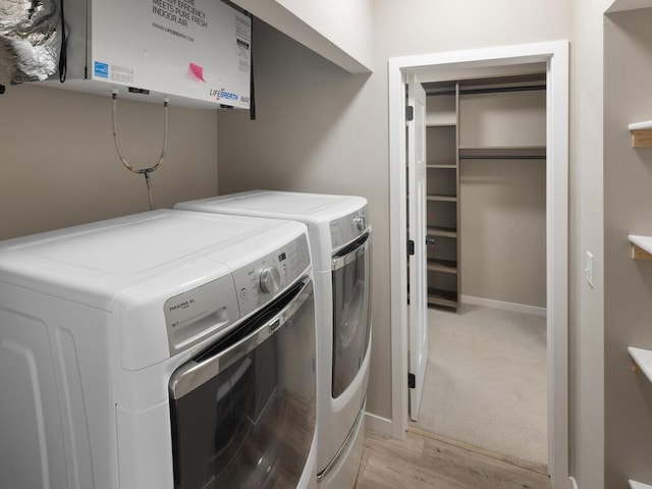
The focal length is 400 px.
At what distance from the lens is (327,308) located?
136 cm

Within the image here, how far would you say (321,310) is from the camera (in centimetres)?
135

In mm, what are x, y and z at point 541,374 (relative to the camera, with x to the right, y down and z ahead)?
(1557, 938, 2871)

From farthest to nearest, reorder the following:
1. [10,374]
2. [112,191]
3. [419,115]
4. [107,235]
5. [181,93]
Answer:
1. [419,115]
2. [112,191]
3. [181,93]
4. [107,235]
5. [10,374]

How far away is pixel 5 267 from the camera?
0.79 m

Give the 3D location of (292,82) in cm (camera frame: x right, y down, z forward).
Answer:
(-18, -91, 222)

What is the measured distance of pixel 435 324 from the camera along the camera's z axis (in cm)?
371

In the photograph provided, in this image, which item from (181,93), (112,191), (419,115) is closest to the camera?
(181,93)

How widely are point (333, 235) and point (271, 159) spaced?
1128 millimetres

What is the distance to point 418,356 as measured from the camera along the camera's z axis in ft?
7.95

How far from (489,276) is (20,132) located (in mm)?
3884

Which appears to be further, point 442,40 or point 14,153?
point 442,40

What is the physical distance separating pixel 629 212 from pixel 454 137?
278cm

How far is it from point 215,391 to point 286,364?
286mm

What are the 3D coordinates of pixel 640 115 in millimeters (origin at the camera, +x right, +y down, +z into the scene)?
(1031, -423, 1304)

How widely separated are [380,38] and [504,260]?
2.73 m

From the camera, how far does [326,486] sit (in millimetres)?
1467

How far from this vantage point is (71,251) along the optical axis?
2.95 ft

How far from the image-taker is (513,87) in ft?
11.8

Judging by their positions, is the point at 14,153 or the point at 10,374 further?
the point at 14,153

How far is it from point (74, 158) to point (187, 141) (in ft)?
2.37

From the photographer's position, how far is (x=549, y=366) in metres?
1.91

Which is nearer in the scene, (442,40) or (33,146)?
(33,146)
